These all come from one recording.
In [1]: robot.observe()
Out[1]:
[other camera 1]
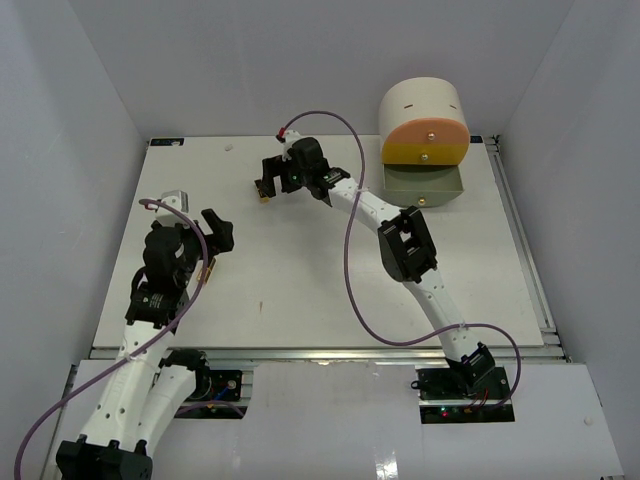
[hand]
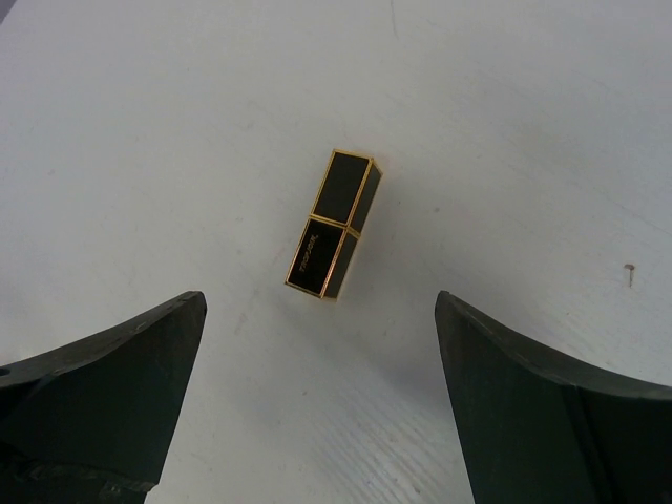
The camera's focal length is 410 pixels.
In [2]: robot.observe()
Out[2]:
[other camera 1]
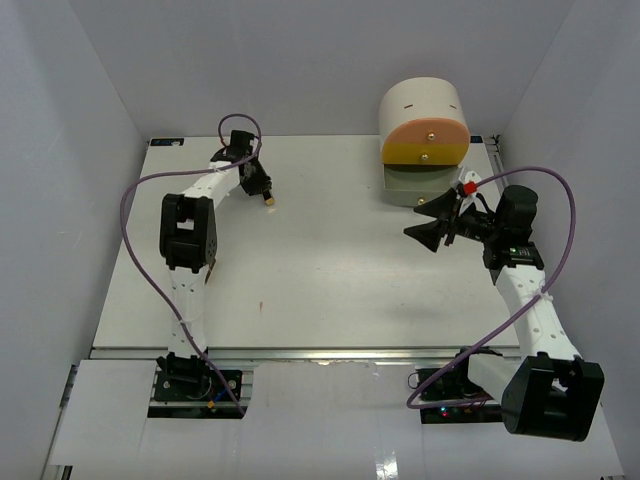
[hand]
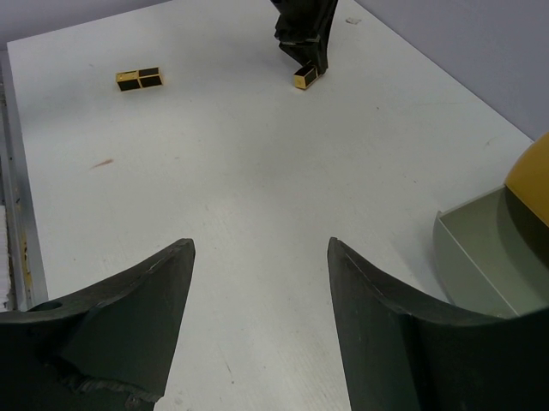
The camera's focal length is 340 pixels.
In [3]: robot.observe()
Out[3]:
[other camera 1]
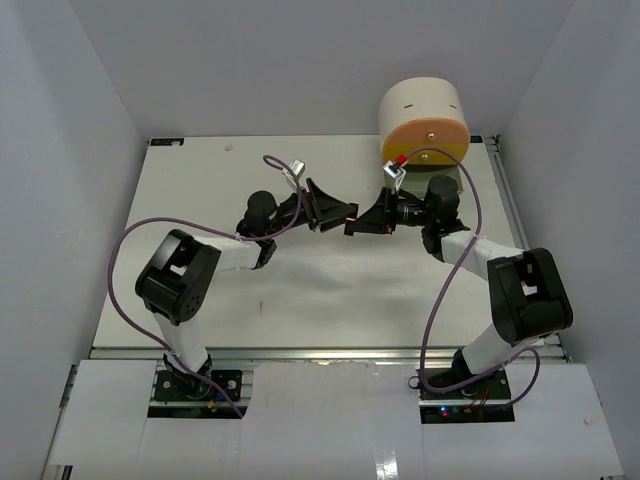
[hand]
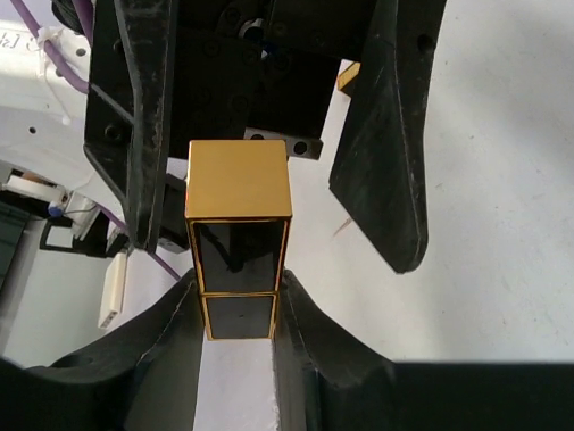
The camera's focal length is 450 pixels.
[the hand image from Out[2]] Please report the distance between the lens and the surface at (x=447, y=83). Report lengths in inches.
About 23.0 inches.

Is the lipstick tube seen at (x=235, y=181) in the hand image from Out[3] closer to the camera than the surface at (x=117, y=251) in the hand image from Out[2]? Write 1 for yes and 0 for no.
1

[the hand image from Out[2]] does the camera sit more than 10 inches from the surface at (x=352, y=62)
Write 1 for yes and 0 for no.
1

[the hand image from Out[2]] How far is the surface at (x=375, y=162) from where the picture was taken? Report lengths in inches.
About 19.3 inches.

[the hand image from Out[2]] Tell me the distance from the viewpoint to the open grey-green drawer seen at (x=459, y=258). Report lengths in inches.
About 12.8 inches.

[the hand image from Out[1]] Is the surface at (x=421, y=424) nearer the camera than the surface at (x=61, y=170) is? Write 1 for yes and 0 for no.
1

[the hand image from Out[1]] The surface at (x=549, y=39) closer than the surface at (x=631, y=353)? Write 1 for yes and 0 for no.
0

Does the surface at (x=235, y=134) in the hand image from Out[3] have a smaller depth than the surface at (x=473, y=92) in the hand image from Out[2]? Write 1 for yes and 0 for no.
1

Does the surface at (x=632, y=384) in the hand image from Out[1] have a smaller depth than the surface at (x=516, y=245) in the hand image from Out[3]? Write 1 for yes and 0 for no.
1

